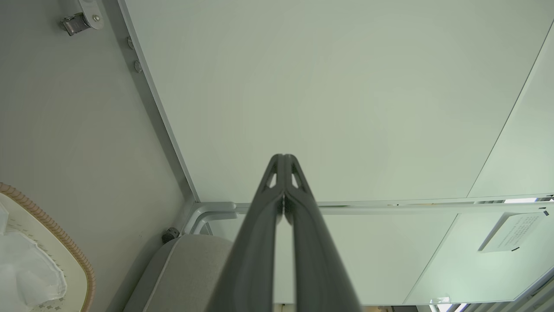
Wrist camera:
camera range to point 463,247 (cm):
104.8
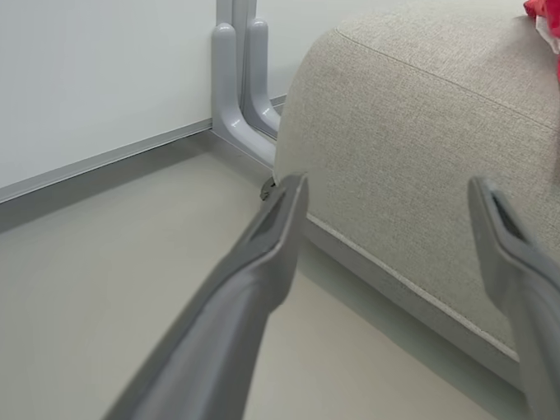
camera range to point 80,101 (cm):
59.2
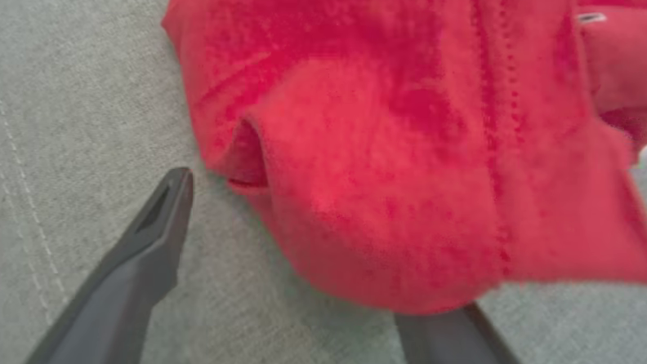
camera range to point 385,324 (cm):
12.4
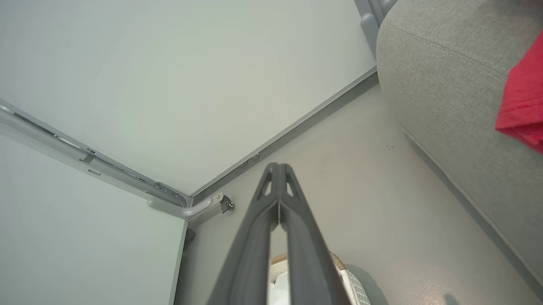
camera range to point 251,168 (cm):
98.0
